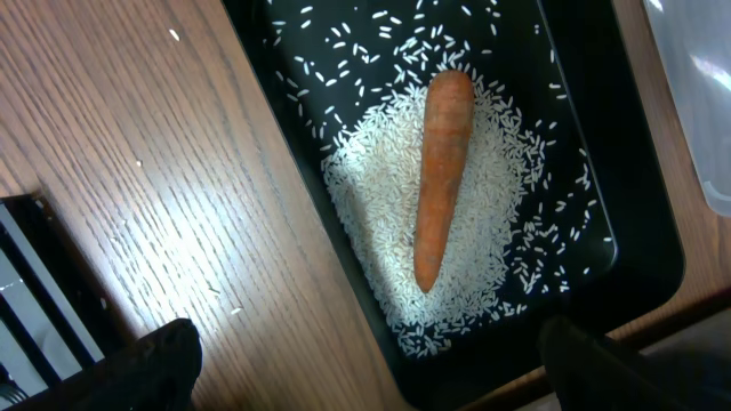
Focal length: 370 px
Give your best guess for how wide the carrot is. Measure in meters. ~0.022 m
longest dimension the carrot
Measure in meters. ~0.130 m
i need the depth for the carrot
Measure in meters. ~0.202 m
